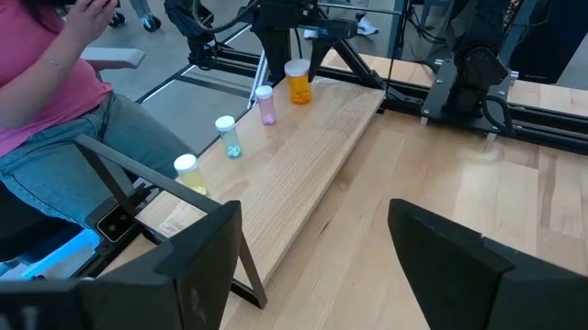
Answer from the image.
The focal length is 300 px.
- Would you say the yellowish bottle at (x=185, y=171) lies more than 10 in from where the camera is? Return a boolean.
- True
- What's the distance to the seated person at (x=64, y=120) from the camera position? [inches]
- 24.4 in
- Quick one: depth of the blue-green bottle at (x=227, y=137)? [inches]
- 16.4 in
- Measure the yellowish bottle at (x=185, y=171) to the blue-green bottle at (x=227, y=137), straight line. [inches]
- 3.3 in
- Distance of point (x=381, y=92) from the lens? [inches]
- 21.1 in
